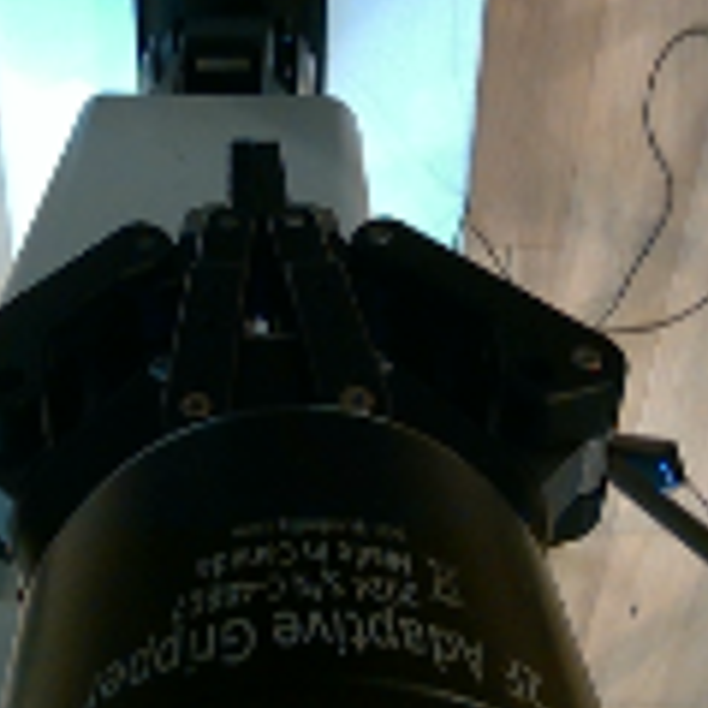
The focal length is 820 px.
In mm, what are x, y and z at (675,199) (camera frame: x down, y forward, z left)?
(-146, 1063, -391)

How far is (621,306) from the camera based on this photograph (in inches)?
44.25

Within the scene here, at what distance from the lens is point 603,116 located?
101.1cm

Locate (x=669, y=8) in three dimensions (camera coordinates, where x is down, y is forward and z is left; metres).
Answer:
(-0.297, 0.961, -0.357)

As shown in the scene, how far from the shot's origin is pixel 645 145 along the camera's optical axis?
1.03 metres

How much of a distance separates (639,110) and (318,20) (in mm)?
442

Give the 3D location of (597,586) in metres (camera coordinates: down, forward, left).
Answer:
(0.254, 1.314, -0.354)

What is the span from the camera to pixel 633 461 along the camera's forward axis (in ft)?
3.19

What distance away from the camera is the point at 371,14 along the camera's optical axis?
777mm

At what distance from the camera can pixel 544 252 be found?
108.4 cm

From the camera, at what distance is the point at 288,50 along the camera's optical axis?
70.5cm

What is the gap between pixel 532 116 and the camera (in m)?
1.01

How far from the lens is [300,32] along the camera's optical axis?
30.30 inches
